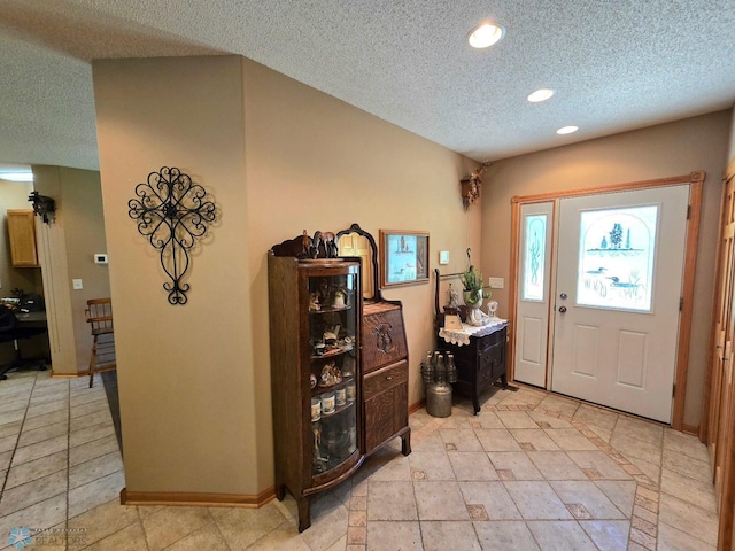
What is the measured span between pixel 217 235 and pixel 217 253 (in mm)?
100

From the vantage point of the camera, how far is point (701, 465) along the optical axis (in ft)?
6.97

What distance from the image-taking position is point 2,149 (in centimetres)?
307

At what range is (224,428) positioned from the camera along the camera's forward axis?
1820 mm

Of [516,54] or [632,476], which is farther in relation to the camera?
[632,476]

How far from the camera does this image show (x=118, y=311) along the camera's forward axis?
1762mm

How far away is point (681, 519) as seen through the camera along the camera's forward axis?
1.69 m

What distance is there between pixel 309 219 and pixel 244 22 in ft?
3.42

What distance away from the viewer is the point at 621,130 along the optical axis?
8.72ft

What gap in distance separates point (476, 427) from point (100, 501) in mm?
2723

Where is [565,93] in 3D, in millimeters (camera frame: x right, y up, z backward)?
(1346, 1237, -2041)

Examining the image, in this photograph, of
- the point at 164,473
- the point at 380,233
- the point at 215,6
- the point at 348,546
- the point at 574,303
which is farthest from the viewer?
the point at 574,303

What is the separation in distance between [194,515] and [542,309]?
136 inches

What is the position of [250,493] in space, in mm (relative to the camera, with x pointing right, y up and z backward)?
(-714, -1333, -1840)

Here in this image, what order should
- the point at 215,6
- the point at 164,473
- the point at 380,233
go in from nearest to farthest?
the point at 215,6 → the point at 164,473 → the point at 380,233

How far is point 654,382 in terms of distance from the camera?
2.65 meters

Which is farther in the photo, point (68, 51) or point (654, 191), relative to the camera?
point (654, 191)

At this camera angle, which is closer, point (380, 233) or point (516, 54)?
point (516, 54)

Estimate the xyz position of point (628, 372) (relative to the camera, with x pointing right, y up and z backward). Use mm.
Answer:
(2411, -896, -2771)

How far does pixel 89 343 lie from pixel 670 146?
665 centimetres

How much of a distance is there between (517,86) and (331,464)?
267 cm

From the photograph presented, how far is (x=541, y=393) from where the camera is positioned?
10.7 feet

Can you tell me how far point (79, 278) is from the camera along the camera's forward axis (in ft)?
12.7
